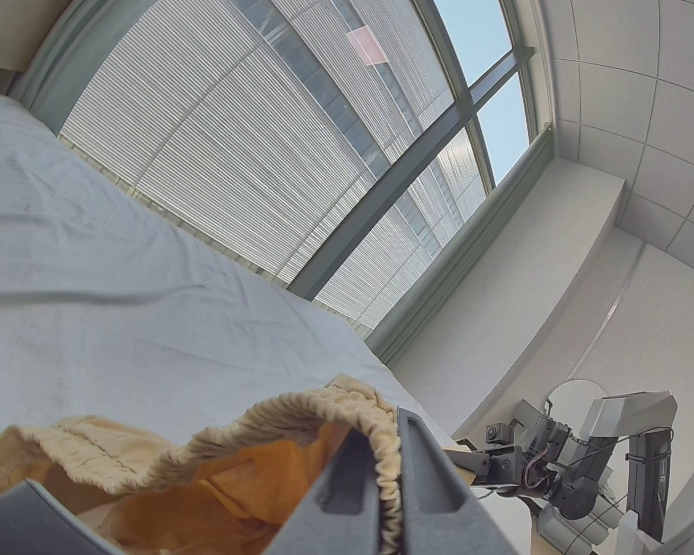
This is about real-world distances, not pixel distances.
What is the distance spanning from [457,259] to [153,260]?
190.3 centimetres

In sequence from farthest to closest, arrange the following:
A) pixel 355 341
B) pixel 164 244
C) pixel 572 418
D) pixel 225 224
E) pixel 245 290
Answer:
pixel 572 418
pixel 355 341
pixel 225 224
pixel 245 290
pixel 164 244

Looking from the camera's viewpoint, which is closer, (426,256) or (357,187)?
(357,187)

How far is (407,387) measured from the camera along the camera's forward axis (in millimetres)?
1990

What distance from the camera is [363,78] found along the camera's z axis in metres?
1.15

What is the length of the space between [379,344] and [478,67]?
2.21 m

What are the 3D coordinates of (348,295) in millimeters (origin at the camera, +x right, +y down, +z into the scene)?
(11, 122, 1809)

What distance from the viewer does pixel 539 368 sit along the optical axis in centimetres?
207.1

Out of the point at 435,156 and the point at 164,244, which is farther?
the point at 435,156

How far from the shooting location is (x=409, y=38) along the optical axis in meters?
1.12

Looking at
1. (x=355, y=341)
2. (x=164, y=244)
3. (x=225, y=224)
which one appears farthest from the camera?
(x=355, y=341)

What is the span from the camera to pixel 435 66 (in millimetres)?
1283

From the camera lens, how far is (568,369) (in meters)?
1.90

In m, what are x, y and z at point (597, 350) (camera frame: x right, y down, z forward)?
(2.393, 0.723, 1.787)

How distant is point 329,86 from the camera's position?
43.33 inches

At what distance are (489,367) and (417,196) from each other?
4.504 ft

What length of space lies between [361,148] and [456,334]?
1.55 metres

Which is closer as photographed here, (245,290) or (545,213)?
(245,290)

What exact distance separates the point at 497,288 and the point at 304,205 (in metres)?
1.64

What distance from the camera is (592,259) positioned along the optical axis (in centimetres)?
185.5

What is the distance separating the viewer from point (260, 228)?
130.6 centimetres

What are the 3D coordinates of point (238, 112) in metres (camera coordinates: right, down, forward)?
(-0.477, -0.687, 0.970)

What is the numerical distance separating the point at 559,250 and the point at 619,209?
117.2 centimetres
